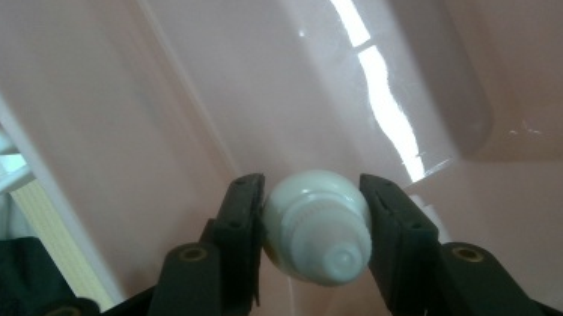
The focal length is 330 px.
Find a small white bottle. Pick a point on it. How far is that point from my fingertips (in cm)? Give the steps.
Where the fingertips would meet: at (305, 196), depth ≈ 11.2 cm
Small white bottle: at (316, 226), depth ≈ 7.5 cm
Forward = object depth − fingertip depth = 7.5 − 11.2 = -3.7 cm
Right of the fingertips ≈ 0.0 cm
Down from the fingertips ≈ 0.5 cm
Straight-line distance = √(forward² + right² + down²) = √((-3.7)² + 0.0² + 0.5²) = 3.7 cm
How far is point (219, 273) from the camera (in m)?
0.06
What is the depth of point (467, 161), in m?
0.18
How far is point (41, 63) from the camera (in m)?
0.08
